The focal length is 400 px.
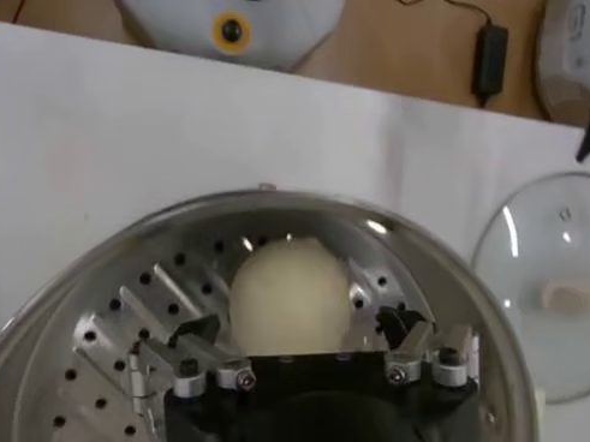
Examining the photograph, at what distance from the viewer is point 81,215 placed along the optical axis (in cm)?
35.2

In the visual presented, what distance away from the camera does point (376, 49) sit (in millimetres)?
1189

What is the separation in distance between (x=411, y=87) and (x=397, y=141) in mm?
896

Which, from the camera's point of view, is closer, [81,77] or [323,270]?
[323,270]

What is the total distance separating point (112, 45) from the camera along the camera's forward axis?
345 mm

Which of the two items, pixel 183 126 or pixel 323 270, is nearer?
pixel 323 270

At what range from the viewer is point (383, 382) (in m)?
0.149

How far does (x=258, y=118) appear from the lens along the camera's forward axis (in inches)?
15.28

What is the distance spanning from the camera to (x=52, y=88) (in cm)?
33.5

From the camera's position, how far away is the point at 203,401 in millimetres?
138

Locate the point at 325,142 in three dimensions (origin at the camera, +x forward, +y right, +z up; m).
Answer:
(0.409, 0.030, 0.080)

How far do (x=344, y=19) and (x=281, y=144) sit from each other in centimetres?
92.3

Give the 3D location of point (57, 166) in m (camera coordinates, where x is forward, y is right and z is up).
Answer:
(0.343, -0.212, 0.049)

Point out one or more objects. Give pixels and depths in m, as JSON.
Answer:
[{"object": "pot floor", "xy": [107, 347], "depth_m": 0.225}, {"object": "baozi", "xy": [288, 288], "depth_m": 0.211}]

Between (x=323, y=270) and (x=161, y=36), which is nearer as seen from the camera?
(x=323, y=270)

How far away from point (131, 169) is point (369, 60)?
3.281 ft

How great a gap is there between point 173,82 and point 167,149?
2.43 inches

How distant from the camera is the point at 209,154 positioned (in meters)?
0.377
